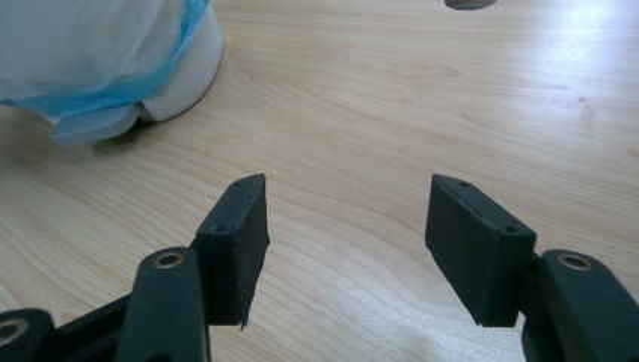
Question: what depth is the surface at (48, 329) at
A rough figure will do. Answer in a sentence.
Answer: From the lens, the surface at (48, 329) is about 2 in away.

Question: The surface at (202, 184) and the bin at (192, 68): which of them is farther from the lens? Answer in a sentence.
Answer: Comparing the surface at (202, 184) with the bin at (192, 68), the object at greater depth is the bin at (192, 68).

Question: Estimate the distance from the camera to the surface at (21, 237). A rough figure will do. Answer in a sentence.
Answer: In this image, the depth of the surface at (21, 237) is roughly 9 in.

Question: Please identify which of the surface at (201, 62) and the surface at (317, 281) is nearest the camera. Answer in a sentence.
Answer: Between the surface at (317, 281) and the surface at (201, 62), the nearer to the camera turns out to be the surface at (317, 281).

Question: Which of these two is further from the camera: the surface at (244, 65), the surface at (427, 341)? Answer in a sentence.
Answer: Depth comparison of the surface at (244, 65) and the surface at (427, 341): the farther is the surface at (244, 65).

Question: need distance the bin at (192, 68) to the surface at (427, 341)
A rough figure will do. Answer in a sentence.
Answer: A straight line from the bin at (192, 68) to the surface at (427, 341) would be 11 in long.

